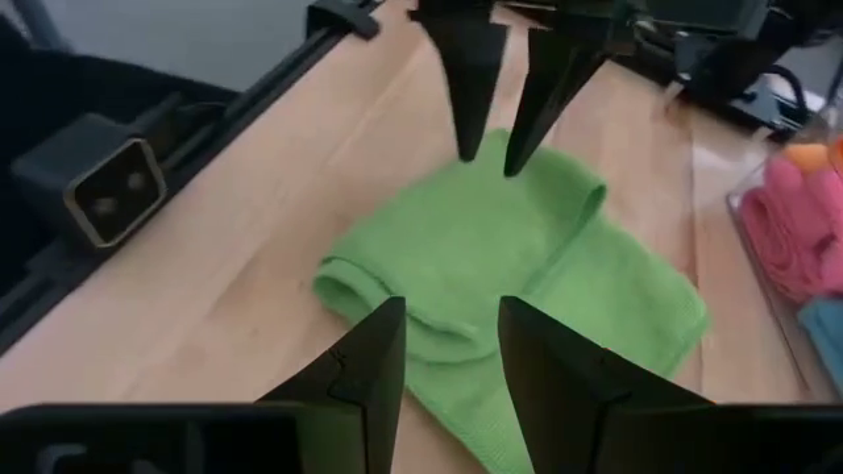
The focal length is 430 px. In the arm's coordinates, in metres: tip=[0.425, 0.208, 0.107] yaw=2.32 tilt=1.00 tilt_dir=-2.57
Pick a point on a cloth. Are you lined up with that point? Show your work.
Cloth: at (792, 210)
Spot straight below the gripper: (372, 418)
Error right in the picture ~ 0.299 m
Error up in the picture ~ 0.153 m
Picture right, in the arm's axes = (cos(yaw), sin(yaw)) = (cos(2.32), sin(2.32)) = (-0.681, 0.732)
Picture up, in the arm's axes = (-sin(yaw), cos(yaw)) = (-0.732, -0.681)
Move = error right * picture right + error up * picture up = 0.299 * (-0.681, 0.732) + 0.153 * (-0.732, -0.681) = (-0.316, 0.115) m
Target = tip + move = (0.425, 0.208) + (-0.316, 0.115) = (0.109, 0.323) m
Distance to move = sqrt((-0.316)**2 + 0.115**2) = 0.336 m
Lined up (within 0.02 m)? 0.336 >= 0.02, so no
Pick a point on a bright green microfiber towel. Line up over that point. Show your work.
Bright green microfiber towel: at (478, 237)
Spot straight below the gripper: (372, 418)
Error right in the picture ~ 0.063 m
Error up in the picture ~ 0.115 m
Picture right, in the arm's axes = (cos(yaw), sin(yaw)) = (cos(2.32), sin(2.32)) = (-0.681, 0.732)
Picture up, in the arm's axes = (-sin(yaw), cos(yaw)) = (-0.732, -0.681)
Move = error right * picture right + error up * picture up = 0.063 * (-0.681, 0.732) + 0.115 * (-0.732, -0.681) = (-0.127, -0.032) m
Target = tip + move = (0.425, 0.208) + (-0.127, -0.032) = (0.298, 0.176) m
Distance to move = sqrt((-0.127)**2 + (-0.032)**2) = 0.131 m
Lined up to begin with (within 0.02 m)? 0.131 >= 0.02, so no
